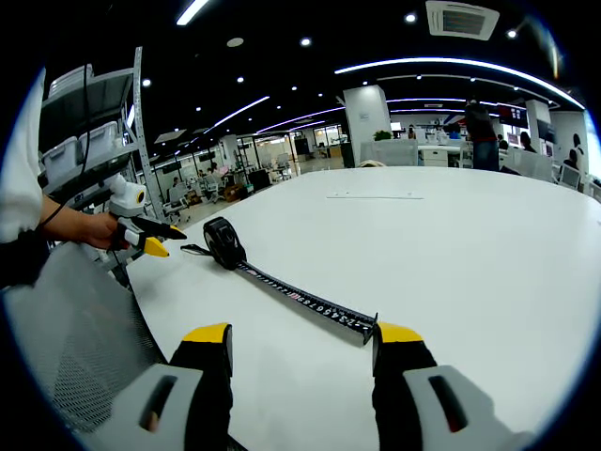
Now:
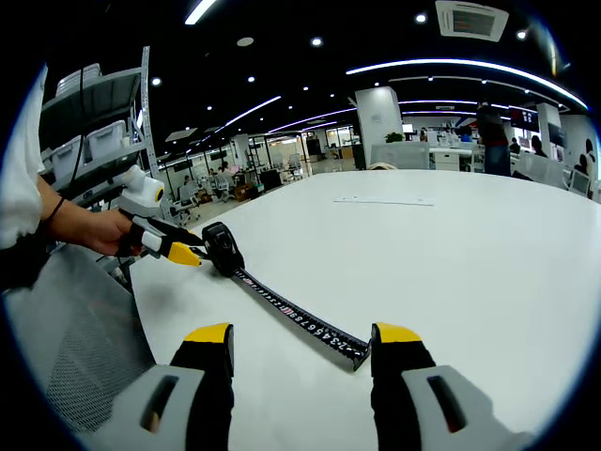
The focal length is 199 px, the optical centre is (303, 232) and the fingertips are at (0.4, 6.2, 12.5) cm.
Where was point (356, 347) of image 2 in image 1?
[364, 323]
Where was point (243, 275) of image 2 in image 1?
[246, 267]
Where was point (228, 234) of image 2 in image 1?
[230, 228]
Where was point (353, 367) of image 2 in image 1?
[362, 341]
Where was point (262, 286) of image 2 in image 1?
[267, 275]
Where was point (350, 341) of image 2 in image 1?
[358, 318]
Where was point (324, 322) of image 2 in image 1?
[332, 303]
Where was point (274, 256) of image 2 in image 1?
[275, 249]
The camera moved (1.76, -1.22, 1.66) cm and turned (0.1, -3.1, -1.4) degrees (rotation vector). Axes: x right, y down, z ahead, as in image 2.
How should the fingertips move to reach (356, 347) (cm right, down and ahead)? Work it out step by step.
In image 1: (364, 323)
Lens distortion: too large to triangulate
Depth ≈ 14.6 cm
Right of the camera ≈ 4.5 cm
Down from the camera ≈ 9.9 cm
From the fingertips = (right, down, depth) − fingertips = (4.5, 9.9, 14.6) − (0.4, 6.2, 12.5) = (4.1, 3.7, 2.1) cm
Between the fingers? no
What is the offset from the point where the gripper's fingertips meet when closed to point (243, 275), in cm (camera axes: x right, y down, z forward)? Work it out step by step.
In image 1: (246, 267)
Lens distortion: small
Corrected for the turn = (246, 267) rotated by (-0.1, 3.1, 1.4) degrees = (257, 266)
Parallax in x = 257 − 243 = 14 px
Pixels from centre = 257 − 303 = -46 px
Depth = (focal length × move right − pixels from centre × move ahead) ÷ parallax = (199 × 1.76 − (-46) × 1.66) ÷ 14 = (350.24 − (-76.36)) ÷ 14 = 426.6 ÷ 14 = 30.5 cm
Right of the camera ≈ -9.6 cm
Down from the camera ≈ 6.9 cm
From the fingertips = (right, down, depth) − fingertips = (-9.6, 6.9, 30.5) − (0.4, 6.2, 12.5) = (-10.0, 0.7, 18.0) cm
Between the fingers? no
